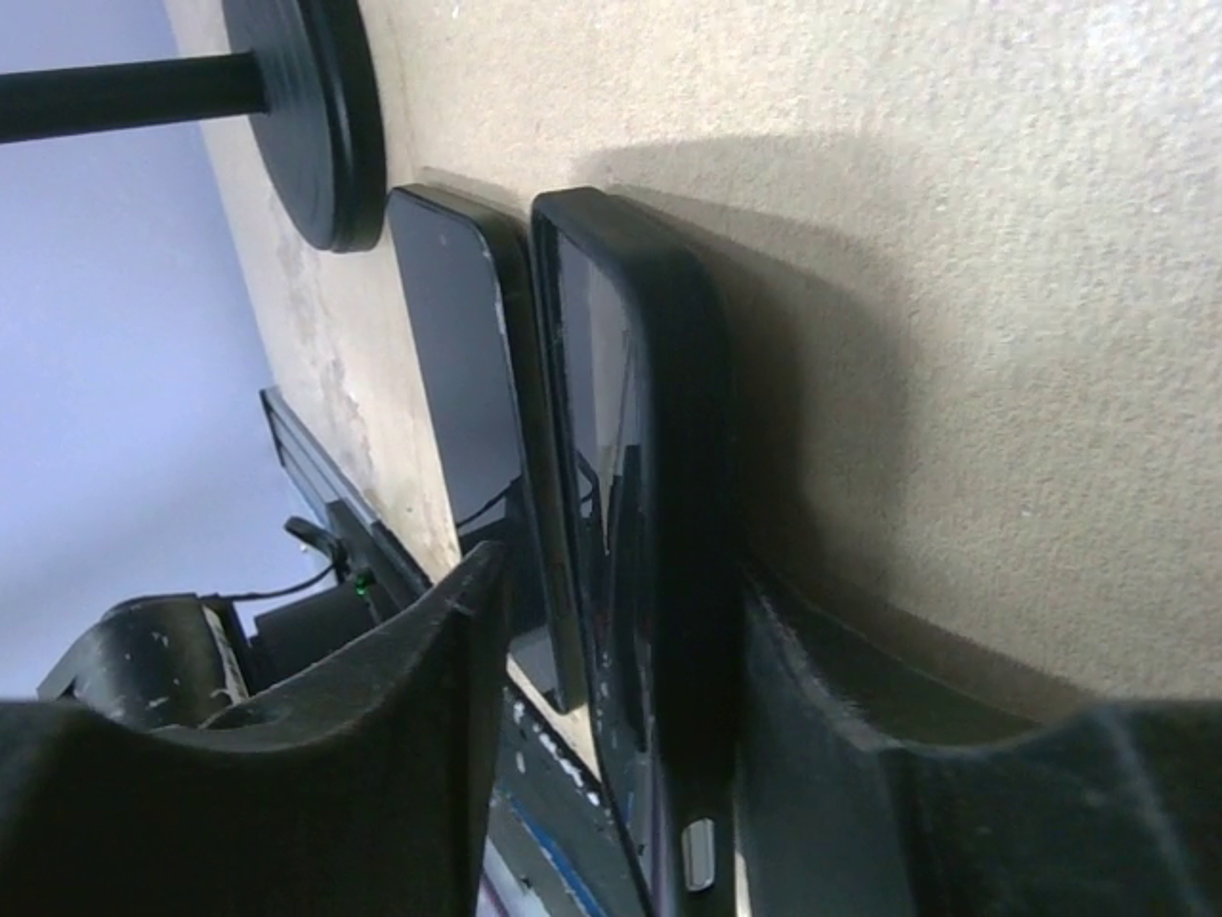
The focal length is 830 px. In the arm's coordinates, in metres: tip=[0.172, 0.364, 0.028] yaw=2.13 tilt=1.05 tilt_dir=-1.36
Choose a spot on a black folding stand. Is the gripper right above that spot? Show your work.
Black folding stand: pixel (294, 77)
Where the gripper would land: (699, 523)
Error right in the image ≈ -0.171 m
Error up in the image ≈ 0.057 m
Image right, in the arm's axes = (cos(yaw), sin(yaw)) = (cos(2.13), sin(2.13)) = (-0.531, 0.848)
Image up, in the arm's axes = (-sin(yaw), cos(yaw)) = (-0.848, -0.531)
Move = error right * image right + error up * image up = -0.171 * (-0.531, 0.848) + 0.057 * (-0.848, -0.531) = (0.042, -0.175) m
New position = tip + move = (0.172, 0.364) + (0.042, -0.175) = (0.214, 0.189) m
Distance to move = sqrt(0.042^2 + (-0.175)^2) = 0.180 m
Lined up (within 0.02 m)? 0.180 >= 0.02, so no
